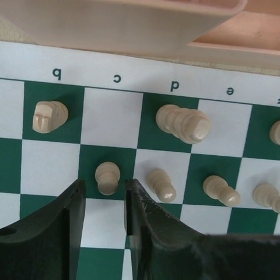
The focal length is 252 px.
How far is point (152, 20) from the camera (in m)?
0.083
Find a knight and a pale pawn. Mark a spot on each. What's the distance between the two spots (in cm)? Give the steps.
Knight: at (48, 115), depth ~ 12.3 cm
Pale pawn: at (108, 175), depth ~ 15.0 cm
Gap in the image plane ~ 4.3 cm
Depth gap = 15.0 - 12.3 = 2.7 cm
Straight-line distance = sqrt(gap in the image plane**2 + depth gap**2) = sqrt(4.3**2 + 2.7**2) = 5.1 cm
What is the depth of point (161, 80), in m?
0.158
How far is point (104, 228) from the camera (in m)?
0.174
